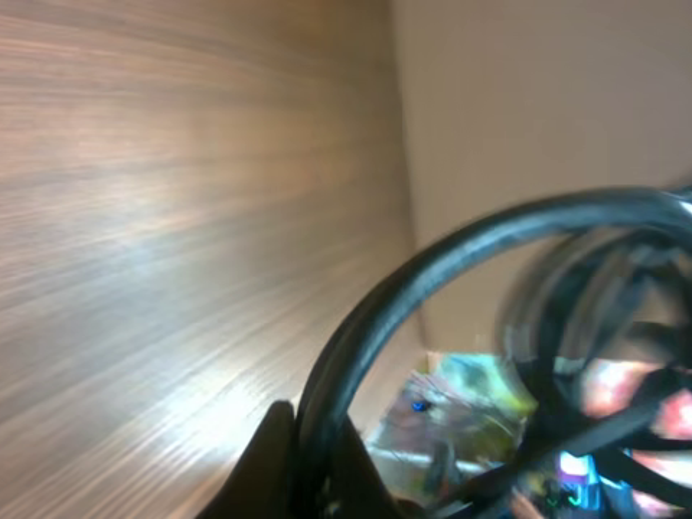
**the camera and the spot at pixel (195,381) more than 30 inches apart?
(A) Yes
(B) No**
B

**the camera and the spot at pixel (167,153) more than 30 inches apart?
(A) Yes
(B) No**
B

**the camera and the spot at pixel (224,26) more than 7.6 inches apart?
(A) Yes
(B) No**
A

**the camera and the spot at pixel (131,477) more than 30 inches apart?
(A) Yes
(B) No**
B

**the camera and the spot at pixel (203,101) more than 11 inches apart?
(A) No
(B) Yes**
B

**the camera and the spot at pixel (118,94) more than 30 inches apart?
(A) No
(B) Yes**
A

